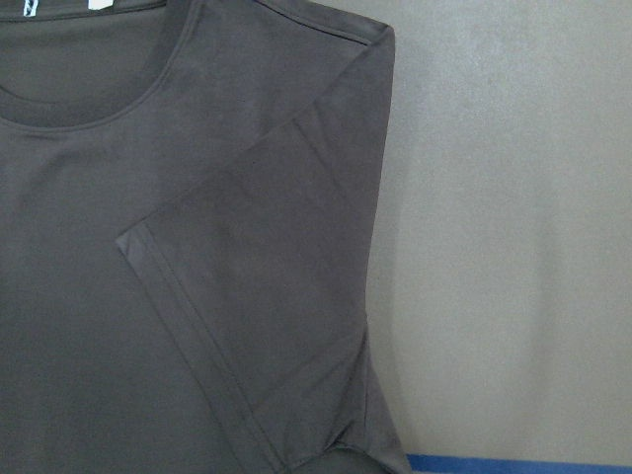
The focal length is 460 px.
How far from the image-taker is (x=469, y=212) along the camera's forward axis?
0.263m

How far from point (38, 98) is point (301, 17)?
7.42 inches

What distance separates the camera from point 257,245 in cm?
28.0

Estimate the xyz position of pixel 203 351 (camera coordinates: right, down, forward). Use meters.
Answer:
(-0.070, 0.071, 0.280)

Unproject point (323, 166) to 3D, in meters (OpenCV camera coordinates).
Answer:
(0.004, -0.042, 0.276)

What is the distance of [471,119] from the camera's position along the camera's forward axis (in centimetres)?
26.6

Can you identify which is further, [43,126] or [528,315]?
[43,126]

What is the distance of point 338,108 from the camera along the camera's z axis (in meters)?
0.276

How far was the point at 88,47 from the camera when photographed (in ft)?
1.010

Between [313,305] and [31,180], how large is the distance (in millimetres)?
210

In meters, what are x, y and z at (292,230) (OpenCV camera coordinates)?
(-0.015, -0.003, 0.278)

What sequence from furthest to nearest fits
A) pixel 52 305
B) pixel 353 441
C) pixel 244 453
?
pixel 52 305 > pixel 244 453 > pixel 353 441

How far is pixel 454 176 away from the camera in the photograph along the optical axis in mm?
266

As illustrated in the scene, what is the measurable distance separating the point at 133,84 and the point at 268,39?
0.094 metres

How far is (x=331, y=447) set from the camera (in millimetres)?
259

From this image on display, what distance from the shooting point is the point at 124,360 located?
11.39 inches

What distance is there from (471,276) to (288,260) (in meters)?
0.107

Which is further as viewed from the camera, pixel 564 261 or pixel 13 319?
pixel 13 319

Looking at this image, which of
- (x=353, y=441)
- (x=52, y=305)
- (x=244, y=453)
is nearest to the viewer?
(x=353, y=441)

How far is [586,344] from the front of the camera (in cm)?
24.9

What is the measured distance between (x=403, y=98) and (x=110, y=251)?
0.685ft

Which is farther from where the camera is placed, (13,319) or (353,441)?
(13,319)

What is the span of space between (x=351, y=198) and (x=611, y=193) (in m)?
0.144
